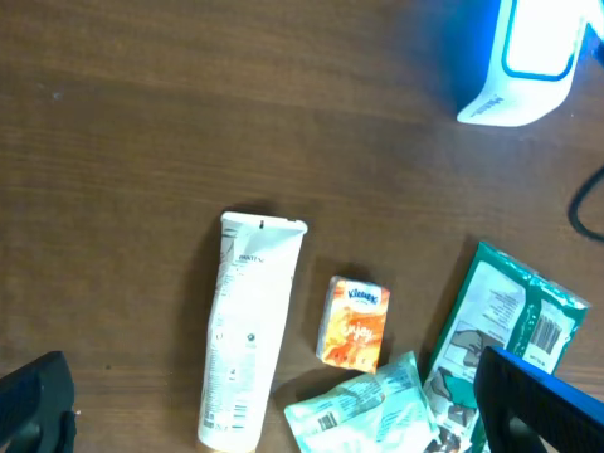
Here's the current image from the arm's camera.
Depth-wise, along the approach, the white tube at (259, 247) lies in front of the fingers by 229 mm.
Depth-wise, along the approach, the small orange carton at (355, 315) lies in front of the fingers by 216 mm.
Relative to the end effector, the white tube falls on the left.
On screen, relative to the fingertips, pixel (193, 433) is lower.
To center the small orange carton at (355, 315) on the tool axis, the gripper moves 69 mm right and 153 mm down.
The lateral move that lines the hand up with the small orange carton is 69 mm right.
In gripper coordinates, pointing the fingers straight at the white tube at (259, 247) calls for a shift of 14 mm left and 93 mm down.
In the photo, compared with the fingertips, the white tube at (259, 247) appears higher.
